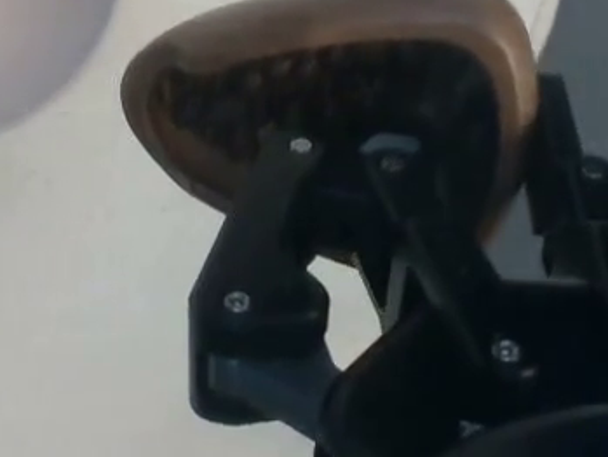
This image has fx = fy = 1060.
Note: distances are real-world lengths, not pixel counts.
distance point <37, 302> to point <135, 365> ... 7 centimeters
distance point <39, 37> to point <114, 82> ... 7 centimeters
distance point <115, 297> to point <77, 168> ... 7 centimeters
deeper of point <39, 37> and point <114, 82> ... Point <114, 82>
